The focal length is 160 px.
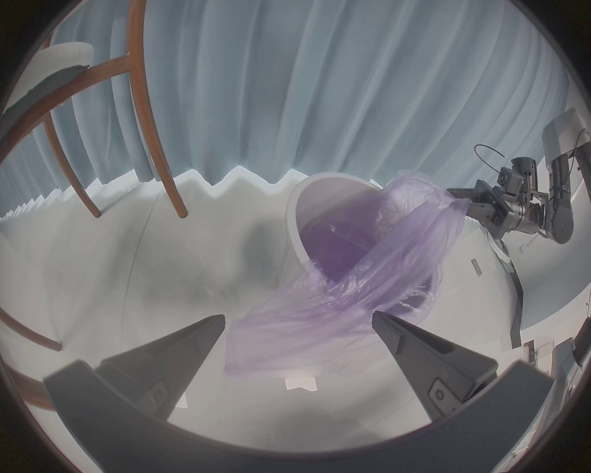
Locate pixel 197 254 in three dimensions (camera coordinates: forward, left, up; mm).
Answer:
(358, 245, -42)

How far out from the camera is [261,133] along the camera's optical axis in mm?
405

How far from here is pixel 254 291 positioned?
0.35m

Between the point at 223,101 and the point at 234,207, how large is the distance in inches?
11.60

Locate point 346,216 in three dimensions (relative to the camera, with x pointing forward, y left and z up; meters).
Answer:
(0.275, -0.089, 0.037)

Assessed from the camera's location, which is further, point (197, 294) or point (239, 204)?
point (239, 204)

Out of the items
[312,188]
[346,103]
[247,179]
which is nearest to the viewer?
[312,188]

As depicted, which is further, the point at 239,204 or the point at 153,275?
the point at 239,204

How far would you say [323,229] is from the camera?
293mm

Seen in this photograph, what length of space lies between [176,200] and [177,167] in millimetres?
179

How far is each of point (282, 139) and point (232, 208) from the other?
0.818 ft

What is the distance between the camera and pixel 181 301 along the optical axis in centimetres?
28.7

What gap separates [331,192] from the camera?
250mm

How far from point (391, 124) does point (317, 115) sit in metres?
0.25

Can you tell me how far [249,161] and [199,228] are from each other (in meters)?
0.28

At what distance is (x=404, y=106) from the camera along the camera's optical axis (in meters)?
0.34

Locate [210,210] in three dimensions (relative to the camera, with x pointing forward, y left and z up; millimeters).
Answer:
(438, 255, 80)

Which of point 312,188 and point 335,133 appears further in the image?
point 335,133

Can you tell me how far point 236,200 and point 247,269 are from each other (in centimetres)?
23.4

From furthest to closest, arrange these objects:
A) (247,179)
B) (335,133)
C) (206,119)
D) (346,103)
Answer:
1. (247,179)
2. (335,133)
3. (346,103)
4. (206,119)

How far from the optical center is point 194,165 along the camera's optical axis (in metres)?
0.47

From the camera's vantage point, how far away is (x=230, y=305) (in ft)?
1.03

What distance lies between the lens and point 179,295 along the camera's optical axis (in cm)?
29.3
